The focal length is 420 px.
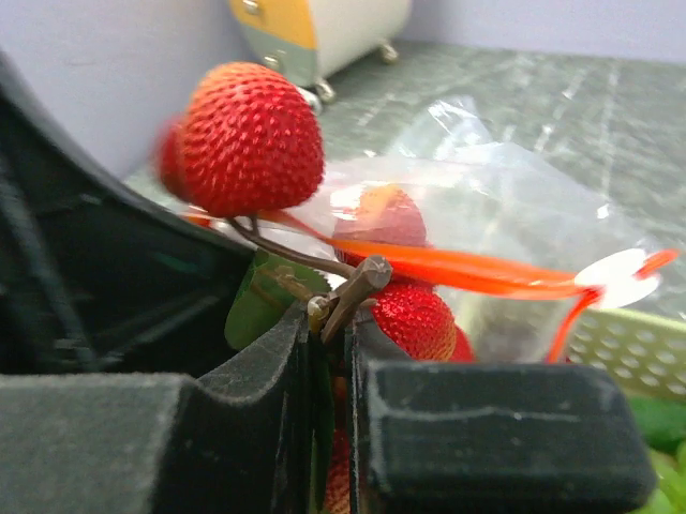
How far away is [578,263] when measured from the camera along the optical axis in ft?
1.152

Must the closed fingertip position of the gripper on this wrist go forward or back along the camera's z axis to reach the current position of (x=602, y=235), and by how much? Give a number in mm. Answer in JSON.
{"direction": "forward", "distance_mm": 222}

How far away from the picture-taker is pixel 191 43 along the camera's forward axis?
2.161ft

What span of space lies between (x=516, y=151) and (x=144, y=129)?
0.537 m

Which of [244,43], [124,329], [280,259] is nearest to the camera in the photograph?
[124,329]

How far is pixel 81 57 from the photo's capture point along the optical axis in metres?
0.546

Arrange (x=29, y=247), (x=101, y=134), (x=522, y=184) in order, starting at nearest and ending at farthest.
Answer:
(x=29, y=247) < (x=522, y=184) < (x=101, y=134)

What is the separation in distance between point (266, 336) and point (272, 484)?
0.040 metres

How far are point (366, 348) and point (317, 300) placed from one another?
1.17 inches

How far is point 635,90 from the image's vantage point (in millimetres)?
487

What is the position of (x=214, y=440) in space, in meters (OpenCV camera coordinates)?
(-0.014, 0.019, 0.042)

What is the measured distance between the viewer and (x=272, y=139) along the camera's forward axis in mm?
112

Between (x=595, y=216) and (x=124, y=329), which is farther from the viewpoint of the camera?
(x=595, y=216)

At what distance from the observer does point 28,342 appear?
0.092 metres

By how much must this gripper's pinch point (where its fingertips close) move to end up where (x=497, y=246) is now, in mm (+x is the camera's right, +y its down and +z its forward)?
(139, -23, 239)

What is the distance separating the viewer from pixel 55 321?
9.5 cm

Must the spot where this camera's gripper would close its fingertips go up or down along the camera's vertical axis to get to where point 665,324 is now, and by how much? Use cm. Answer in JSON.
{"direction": "down", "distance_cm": 2.3}

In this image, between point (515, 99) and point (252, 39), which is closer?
point (515, 99)

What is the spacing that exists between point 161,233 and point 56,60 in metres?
0.571

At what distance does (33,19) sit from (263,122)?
57.5cm

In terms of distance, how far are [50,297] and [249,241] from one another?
0.056 metres

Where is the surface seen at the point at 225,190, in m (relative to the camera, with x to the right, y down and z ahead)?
(-0.034, -0.017, 0.114)

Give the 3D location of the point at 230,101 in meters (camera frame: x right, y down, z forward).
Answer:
(-0.032, -0.041, 0.111)

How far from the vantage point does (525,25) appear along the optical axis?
1.865ft

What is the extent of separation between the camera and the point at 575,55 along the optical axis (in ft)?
1.825

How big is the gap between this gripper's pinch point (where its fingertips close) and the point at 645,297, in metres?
0.298

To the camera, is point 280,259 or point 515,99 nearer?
point 280,259
